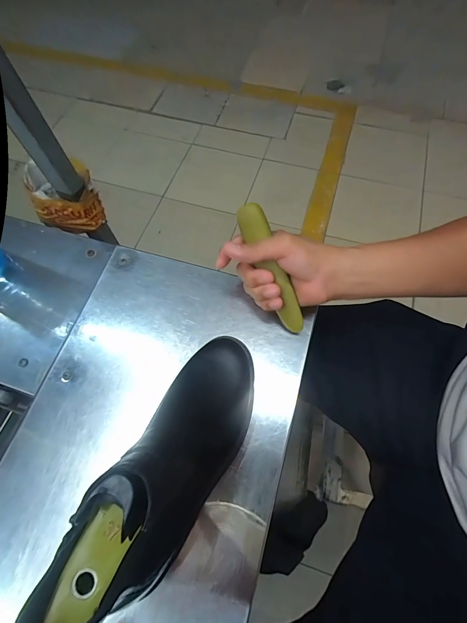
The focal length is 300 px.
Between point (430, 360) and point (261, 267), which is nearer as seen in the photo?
point (261, 267)

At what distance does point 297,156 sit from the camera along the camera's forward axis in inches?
61.02

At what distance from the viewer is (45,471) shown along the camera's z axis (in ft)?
1.085

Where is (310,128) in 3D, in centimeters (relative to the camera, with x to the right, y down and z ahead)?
(41.0, -98.3, 162.7)

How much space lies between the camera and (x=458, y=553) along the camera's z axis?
31.7 cm

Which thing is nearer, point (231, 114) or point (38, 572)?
point (38, 572)

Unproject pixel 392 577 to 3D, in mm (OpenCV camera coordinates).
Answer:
(162, 272, 310)

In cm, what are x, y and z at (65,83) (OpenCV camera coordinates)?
(-90.2, -122.5, 163.2)

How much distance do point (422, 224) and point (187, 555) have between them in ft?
5.284

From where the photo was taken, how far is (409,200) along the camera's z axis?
4.929 feet

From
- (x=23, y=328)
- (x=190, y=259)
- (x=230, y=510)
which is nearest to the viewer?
(x=23, y=328)

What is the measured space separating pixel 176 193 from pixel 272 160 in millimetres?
509

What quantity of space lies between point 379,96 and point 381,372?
1.818 meters

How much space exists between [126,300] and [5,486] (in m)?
0.242

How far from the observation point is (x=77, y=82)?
163.4 cm

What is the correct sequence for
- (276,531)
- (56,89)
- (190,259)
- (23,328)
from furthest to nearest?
(56,89) → (190,259) → (276,531) → (23,328)

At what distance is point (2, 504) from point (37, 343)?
6.98 inches

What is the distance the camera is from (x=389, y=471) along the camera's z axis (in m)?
0.450

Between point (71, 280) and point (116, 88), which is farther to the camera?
point (116, 88)

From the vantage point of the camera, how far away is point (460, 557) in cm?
31.4

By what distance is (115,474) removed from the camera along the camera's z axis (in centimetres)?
18.4

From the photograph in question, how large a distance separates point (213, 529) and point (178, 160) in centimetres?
165.2

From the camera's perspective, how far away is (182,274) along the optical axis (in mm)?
420
